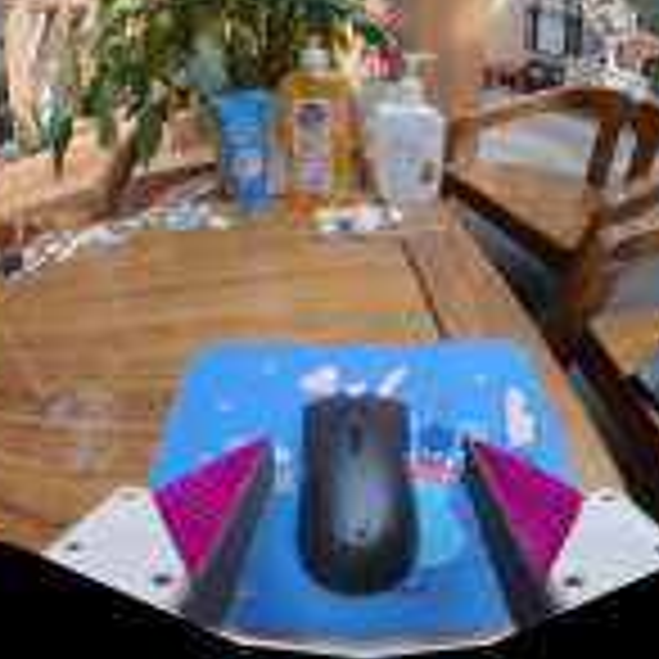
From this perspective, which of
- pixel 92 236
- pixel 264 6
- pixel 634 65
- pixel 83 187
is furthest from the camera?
pixel 634 65

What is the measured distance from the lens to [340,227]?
16.95 inches

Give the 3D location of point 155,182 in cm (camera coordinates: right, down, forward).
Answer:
(-69.0, -55.3, 135.7)

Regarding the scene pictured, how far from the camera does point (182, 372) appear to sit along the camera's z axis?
0.29 meters

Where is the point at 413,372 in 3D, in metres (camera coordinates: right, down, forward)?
(0.059, 0.031, 0.275)

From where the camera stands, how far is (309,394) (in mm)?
266

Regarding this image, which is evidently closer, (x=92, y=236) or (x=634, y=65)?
(x=92, y=236)

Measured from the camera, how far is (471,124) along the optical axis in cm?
99.6

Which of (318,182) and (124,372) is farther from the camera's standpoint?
(318,182)

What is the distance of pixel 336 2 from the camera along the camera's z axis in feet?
1.76

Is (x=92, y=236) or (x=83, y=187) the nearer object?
(x=92, y=236)

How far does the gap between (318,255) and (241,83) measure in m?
0.61

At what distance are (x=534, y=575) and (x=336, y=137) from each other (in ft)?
1.51

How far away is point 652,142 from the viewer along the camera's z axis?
764 mm

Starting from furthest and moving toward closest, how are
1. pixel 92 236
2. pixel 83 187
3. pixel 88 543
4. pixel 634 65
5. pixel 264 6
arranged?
pixel 634 65, pixel 83 187, pixel 264 6, pixel 92 236, pixel 88 543

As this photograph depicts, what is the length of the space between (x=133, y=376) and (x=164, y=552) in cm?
23.8

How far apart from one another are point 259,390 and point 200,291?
5.80 inches

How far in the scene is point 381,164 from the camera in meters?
0.47

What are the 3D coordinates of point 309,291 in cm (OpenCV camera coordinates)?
(-1.9, -3.5, 36.1)

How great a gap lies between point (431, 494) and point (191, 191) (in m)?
1.11

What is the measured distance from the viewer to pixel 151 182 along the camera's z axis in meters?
1.36

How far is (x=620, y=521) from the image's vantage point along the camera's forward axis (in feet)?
0.25

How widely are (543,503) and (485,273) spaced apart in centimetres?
30.0
